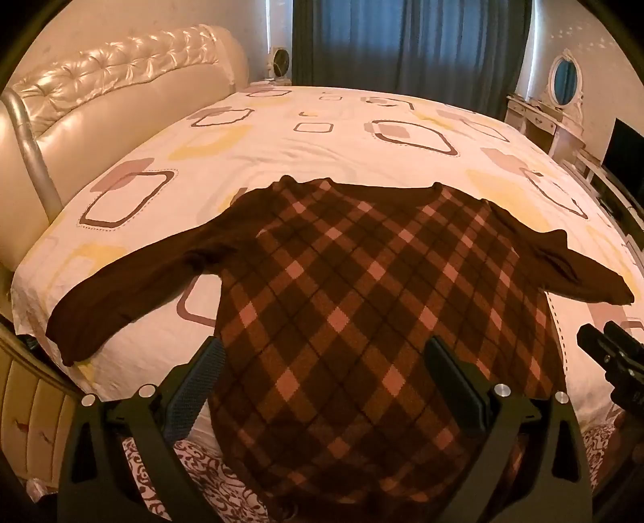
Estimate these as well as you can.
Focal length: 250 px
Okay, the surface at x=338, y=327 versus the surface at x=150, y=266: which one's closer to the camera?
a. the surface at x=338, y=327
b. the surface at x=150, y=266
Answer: a
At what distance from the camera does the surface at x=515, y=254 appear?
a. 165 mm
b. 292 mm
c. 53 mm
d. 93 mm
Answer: b
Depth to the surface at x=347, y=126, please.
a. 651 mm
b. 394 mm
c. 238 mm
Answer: a
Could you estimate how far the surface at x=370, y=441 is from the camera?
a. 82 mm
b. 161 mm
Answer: b
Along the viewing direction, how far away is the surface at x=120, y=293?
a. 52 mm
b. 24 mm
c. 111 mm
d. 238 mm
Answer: d
